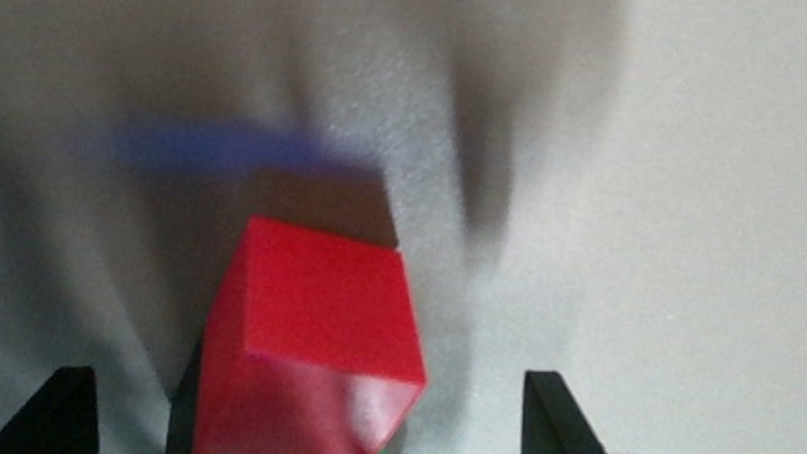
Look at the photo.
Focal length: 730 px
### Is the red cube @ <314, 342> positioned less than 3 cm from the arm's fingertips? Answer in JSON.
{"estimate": false}

